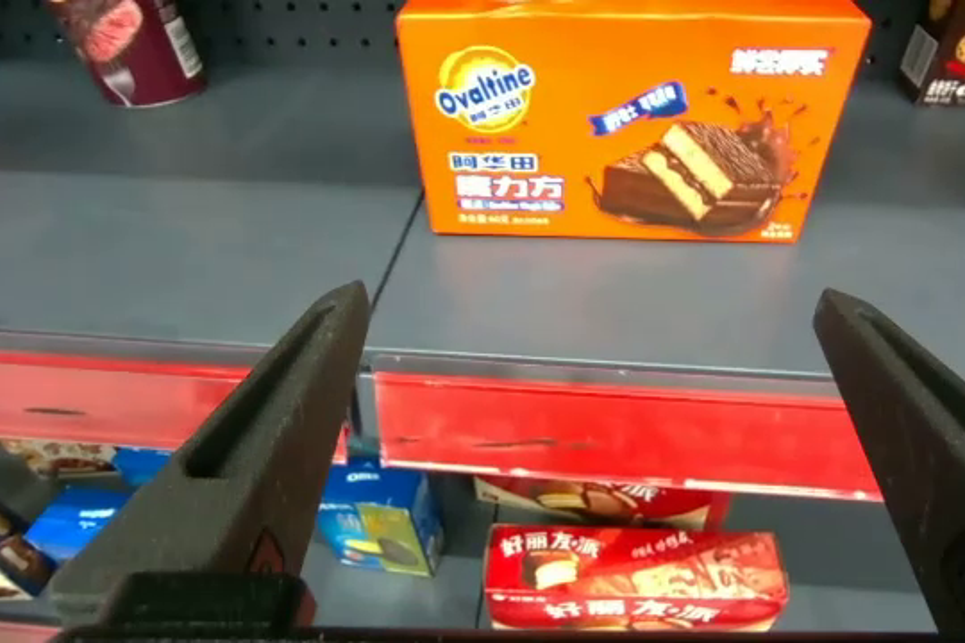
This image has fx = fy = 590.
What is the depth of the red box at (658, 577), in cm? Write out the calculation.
Actual span: about 22.7 cm
Opposite edges: (483, 576), (787, 579)
Span in the image = sqrt((787 - 483)^2 + (579 - 576)^2) = 304 px
Distance from the camera = focal length * actual span / span in the image = 590 * 22.7 / 304 = 44.1 cm
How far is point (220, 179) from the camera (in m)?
0.30
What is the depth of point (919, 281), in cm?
24.7
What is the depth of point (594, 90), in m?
0.21
